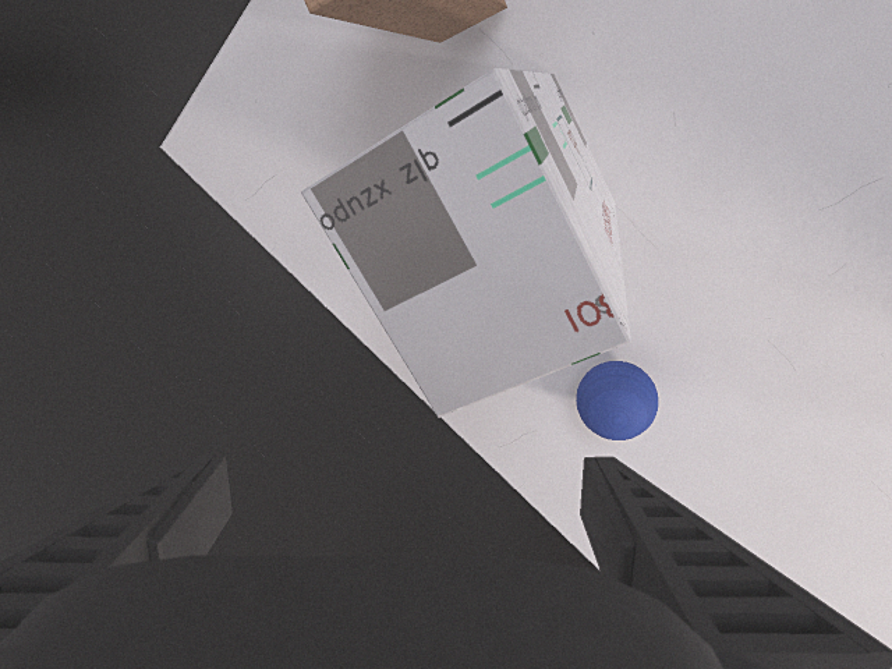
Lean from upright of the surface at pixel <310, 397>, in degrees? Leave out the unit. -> 90
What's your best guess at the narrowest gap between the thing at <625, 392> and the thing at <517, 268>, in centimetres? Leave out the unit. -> 7.5
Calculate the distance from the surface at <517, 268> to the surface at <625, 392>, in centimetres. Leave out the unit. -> 18.9
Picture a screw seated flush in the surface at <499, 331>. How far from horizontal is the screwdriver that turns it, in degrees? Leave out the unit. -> 90
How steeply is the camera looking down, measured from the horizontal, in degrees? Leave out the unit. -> 63
